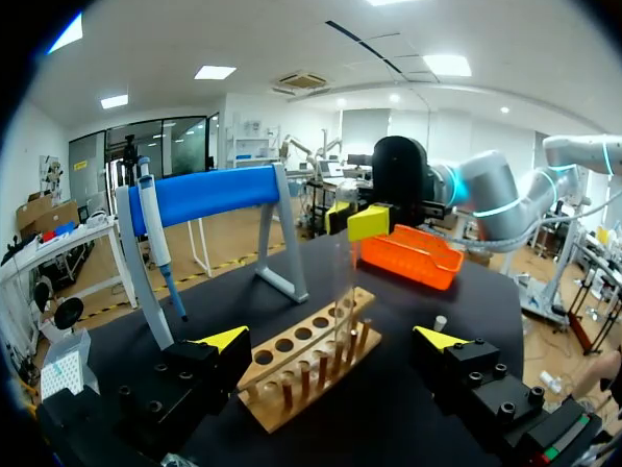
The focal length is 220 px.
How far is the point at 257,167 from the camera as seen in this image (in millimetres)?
374

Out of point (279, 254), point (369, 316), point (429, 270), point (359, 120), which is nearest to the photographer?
point (369, 316)

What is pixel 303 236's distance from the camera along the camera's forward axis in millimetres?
2907

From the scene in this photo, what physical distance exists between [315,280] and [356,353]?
0.798ft

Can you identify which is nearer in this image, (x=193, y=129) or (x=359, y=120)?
(x=193, y=129)

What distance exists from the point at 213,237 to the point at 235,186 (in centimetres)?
280.8

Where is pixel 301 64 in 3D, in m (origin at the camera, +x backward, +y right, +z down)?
(-2.769, -0.218, -2.707)

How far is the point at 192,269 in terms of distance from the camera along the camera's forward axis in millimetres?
2040

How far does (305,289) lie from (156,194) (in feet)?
1.099

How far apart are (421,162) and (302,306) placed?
342mm

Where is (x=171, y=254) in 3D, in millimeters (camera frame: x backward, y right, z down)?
(-2344, -1736, 228)

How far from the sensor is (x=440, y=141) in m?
4.138

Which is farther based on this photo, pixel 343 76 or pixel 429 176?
pixel 343 76

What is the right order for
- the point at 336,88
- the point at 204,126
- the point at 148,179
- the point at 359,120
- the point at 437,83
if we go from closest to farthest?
the point at 148,179 → the point at 437,83 → the point at 336,88 → the point at 204,126 → the point at 359,120

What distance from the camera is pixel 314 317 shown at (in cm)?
28.0

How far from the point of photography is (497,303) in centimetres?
39.5

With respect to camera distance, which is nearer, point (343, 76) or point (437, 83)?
point (437, 83)

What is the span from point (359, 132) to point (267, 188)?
611.0 cm

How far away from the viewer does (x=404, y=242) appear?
25.28 inches

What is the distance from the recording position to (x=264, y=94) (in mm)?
4381

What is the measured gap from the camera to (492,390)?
0.040m

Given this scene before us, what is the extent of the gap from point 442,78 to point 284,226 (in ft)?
12.692

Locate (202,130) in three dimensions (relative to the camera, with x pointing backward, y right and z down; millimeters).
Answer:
(-4921, -2904, -2745)
